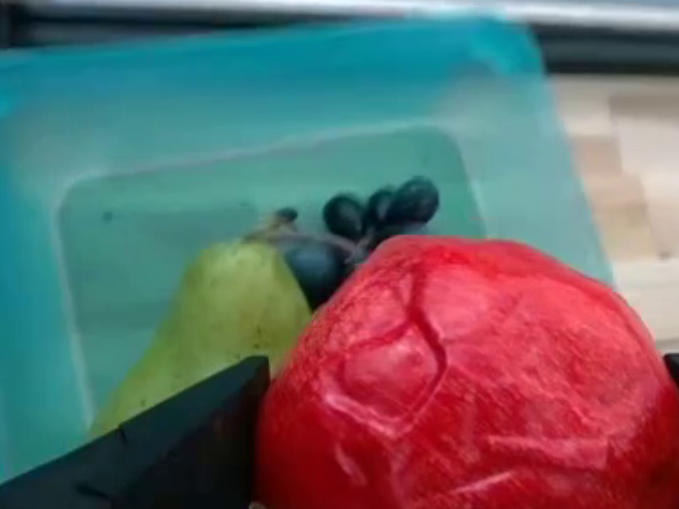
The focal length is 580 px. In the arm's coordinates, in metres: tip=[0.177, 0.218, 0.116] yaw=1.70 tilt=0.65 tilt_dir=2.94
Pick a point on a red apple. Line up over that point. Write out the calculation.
Red apple: at (475, 422)
Where the gripper would land: (470, 377)
Gap right in the image ≈ -0.009 m
Gap up in the image ≈ -0.009 m
Image right, in the arm's axes = (cos(yaw), sin(yaw)) = (cos(1.70), sin(1.70)) = (-0.129, 0.992)
Image up, in the arm's axes = (-sin(yaw), cos(yaw)) = (-0.992, -0.129)
Move = gap right * image right + gap up * image up = -0.009 * (-0.129, 0.992) + (-0.009) * (-0.992, -0.129) = (0.010, -0.008) m
Goal = tip + move = (0.177, 0.218) + (0.010, -0.008) = (0.187, 0.210) m
Distance to move = sqrt(0.010^2 + (-0.008)^2) = 0.013 m
Lined up before moving (within 0.02 m)? 0.013 < 0.02, so yes
